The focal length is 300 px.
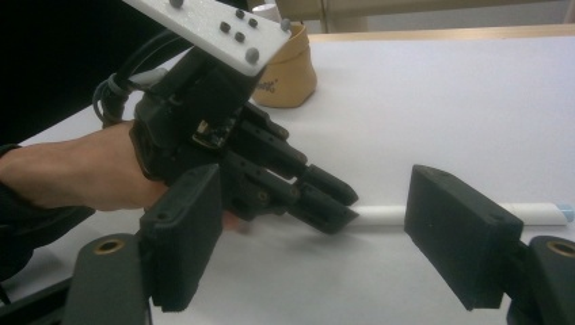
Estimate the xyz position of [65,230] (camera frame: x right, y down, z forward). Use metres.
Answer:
(-0.168, 0.052, 0.222)

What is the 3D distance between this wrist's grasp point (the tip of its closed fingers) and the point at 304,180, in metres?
0.084

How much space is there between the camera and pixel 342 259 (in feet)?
0.613

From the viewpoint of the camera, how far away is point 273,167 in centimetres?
20.1

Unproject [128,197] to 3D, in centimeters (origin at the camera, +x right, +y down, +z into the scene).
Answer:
(-9.5, 2.1, 17.5)

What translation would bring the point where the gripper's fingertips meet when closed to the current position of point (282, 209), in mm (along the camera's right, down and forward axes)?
(-11, 21, 60)

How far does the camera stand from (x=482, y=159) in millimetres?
225

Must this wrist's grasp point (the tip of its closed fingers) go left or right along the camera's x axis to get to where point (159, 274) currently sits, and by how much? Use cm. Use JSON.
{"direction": "left", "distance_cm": 3.8}

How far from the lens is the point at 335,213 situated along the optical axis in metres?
0.180

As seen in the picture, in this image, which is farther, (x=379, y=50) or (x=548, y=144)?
(x=379, y=50)

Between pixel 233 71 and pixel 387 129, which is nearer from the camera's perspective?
pixel 233 71

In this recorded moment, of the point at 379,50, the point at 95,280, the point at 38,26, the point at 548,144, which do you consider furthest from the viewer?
the point at 38,26

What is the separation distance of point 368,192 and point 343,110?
0.420 ft

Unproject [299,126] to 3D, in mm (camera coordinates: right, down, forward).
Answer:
(13, -39, 318)

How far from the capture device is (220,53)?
124mm

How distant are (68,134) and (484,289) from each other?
0.538 m

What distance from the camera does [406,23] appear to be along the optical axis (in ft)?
5.392

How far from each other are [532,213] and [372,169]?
0.105 m

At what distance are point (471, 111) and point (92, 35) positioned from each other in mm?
1189

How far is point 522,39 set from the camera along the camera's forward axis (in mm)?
354

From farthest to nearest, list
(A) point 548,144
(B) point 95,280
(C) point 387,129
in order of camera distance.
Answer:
(C) point 387,129, (A) point 548,144, (B) point 95,280

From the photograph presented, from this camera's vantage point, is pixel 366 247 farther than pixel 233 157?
Yes

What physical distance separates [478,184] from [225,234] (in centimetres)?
18.7

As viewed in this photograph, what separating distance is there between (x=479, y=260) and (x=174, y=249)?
0.230ft

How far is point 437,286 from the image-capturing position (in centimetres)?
16.1

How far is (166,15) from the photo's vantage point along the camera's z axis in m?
0.119

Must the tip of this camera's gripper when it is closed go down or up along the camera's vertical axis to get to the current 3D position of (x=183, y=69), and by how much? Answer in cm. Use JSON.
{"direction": "up", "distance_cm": 5.0}
